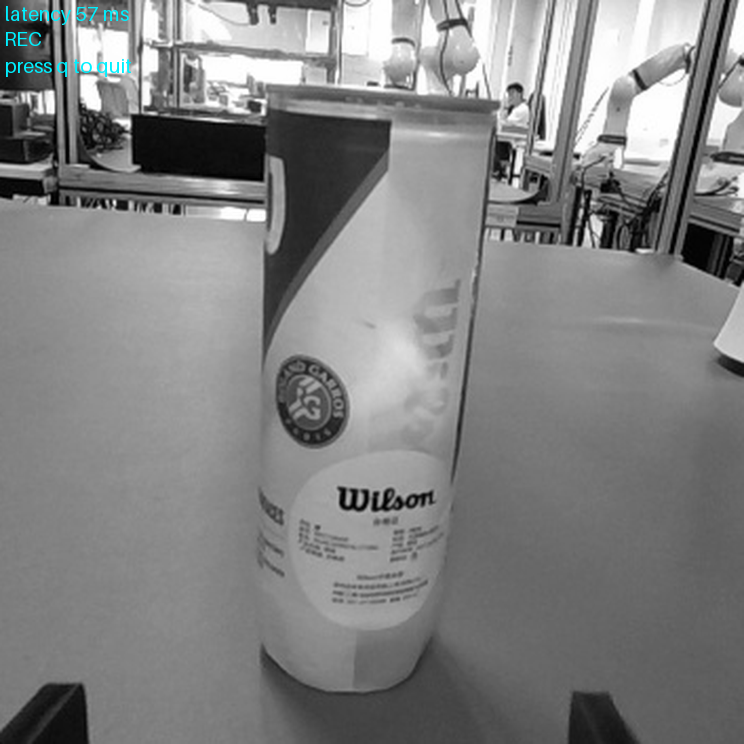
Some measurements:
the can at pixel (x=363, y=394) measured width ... 6.9 centimetres.
